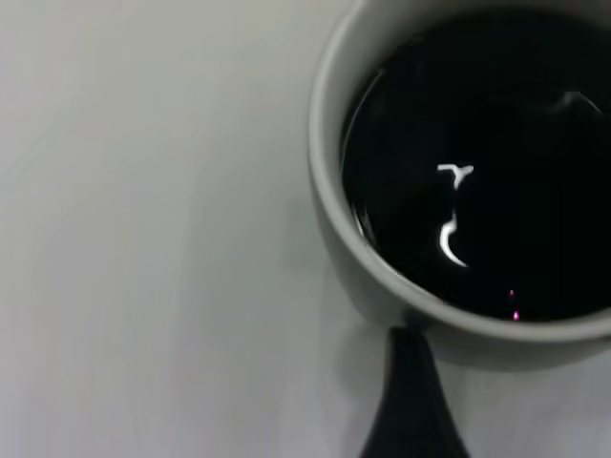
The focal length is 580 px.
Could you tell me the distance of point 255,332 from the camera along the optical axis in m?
0.206

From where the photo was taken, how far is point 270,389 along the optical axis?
20.1 cm

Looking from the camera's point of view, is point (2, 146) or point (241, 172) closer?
point (241, 172)

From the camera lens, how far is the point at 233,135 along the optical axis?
0.730ft

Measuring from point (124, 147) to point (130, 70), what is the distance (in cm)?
3.3

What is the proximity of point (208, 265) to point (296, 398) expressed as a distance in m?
0.057

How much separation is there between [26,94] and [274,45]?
0.107 m

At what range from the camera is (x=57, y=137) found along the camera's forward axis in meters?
0.238

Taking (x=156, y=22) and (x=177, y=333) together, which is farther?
(x=156, y=22)

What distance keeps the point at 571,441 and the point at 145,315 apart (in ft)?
0.487

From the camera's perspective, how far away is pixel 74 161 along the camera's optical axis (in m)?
0.234

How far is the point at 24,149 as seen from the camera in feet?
0.788

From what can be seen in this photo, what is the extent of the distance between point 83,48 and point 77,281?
97 millimetres

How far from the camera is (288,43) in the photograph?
22.5cm

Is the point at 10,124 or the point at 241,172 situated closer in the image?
the point at 241,172

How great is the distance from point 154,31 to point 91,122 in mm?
45

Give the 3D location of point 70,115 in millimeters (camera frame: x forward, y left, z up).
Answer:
(239, 98, 49)

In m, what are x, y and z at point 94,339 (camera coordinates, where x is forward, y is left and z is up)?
(0.217, 0.080, -0.038)

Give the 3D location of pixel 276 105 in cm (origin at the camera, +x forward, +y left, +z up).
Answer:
(22.1, 1.3, 4.9)

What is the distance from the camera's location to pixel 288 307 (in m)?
0.205

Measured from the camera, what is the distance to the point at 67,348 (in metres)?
0.219
